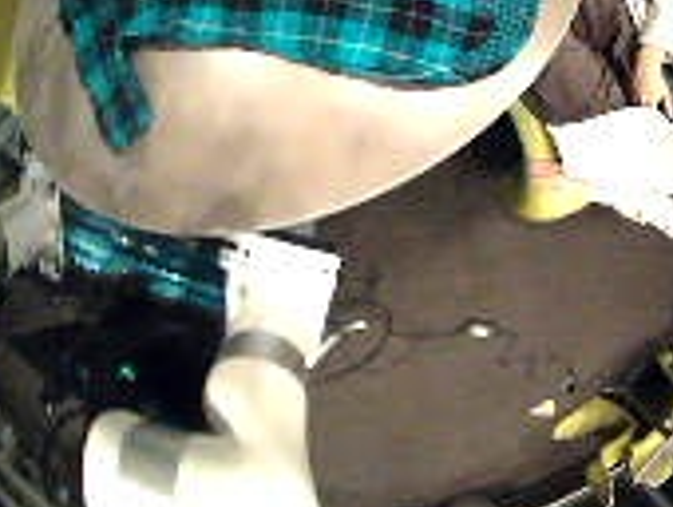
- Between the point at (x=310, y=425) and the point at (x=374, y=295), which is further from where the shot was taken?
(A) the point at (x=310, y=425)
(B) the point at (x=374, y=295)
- A
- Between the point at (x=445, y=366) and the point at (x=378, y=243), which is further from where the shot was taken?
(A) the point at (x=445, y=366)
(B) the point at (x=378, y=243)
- A
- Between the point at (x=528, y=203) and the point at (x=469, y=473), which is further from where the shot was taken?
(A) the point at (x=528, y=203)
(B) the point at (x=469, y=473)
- B
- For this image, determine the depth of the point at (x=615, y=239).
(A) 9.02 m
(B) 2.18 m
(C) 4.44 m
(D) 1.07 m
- D
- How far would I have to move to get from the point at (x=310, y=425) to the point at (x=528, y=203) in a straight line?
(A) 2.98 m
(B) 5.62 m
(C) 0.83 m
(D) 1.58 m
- D
